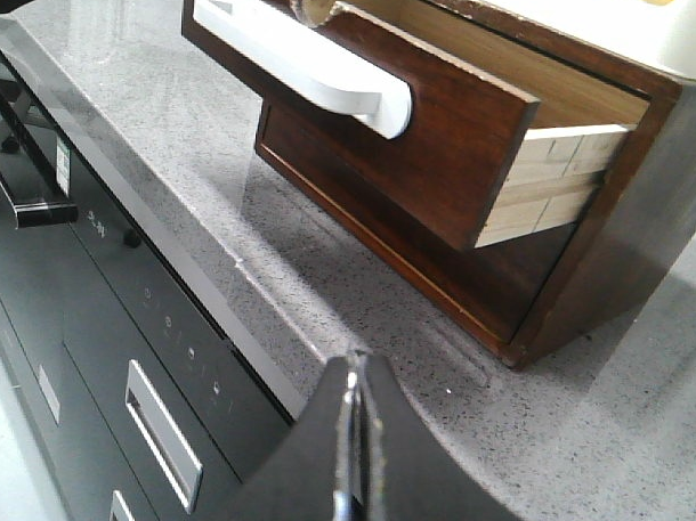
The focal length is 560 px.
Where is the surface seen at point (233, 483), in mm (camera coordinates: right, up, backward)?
(-92, -180, -462)

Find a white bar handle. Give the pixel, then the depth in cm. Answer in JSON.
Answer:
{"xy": [315, 57], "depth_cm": 31.2}

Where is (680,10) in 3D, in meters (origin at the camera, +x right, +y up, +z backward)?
(0.172, 0.129, -0.284)

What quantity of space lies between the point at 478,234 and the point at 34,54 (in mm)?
646

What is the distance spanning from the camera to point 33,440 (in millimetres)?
1167

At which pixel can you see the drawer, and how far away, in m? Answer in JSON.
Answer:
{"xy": [446, 119], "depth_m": 0.264}

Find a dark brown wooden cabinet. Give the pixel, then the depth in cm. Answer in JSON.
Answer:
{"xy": [607, 244], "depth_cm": 35.5}

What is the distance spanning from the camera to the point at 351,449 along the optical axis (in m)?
0.084

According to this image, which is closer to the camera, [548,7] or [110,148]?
[548,7]

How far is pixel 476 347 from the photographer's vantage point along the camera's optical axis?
40.4 cm

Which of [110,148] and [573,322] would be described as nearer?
[573,322]

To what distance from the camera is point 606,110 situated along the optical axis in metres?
0.324

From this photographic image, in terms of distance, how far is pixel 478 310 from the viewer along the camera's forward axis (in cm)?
39.9

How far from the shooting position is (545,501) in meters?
0.308

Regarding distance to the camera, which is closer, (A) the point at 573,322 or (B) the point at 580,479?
(B) the point at 580,479

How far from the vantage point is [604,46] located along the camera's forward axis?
31.3 cm

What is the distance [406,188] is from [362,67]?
6.7cm

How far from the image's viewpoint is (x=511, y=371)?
393mm

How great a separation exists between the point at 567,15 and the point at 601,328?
0.886ft

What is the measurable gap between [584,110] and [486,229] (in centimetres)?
12.3
